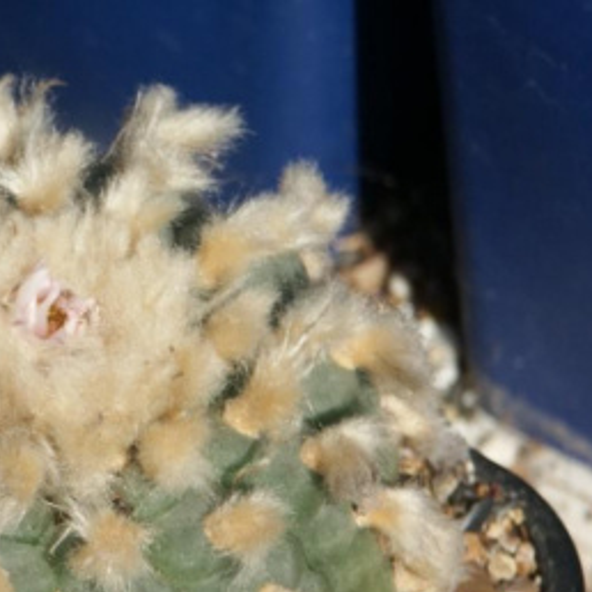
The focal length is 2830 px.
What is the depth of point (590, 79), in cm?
40.9
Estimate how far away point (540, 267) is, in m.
0.455
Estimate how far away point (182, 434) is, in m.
0.314
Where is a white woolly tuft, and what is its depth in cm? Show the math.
Location: (175, 141)
Edges: (118, 136), (232, 143)
Size in the image = sqrt((232 - 118)**2 + (143 - 136)**2) = 114 px
Actual size ~ 1.4 cm
Depth = focal length * actual size / size in the image = 2830 * 1.4 / 114 = 34.8 cm
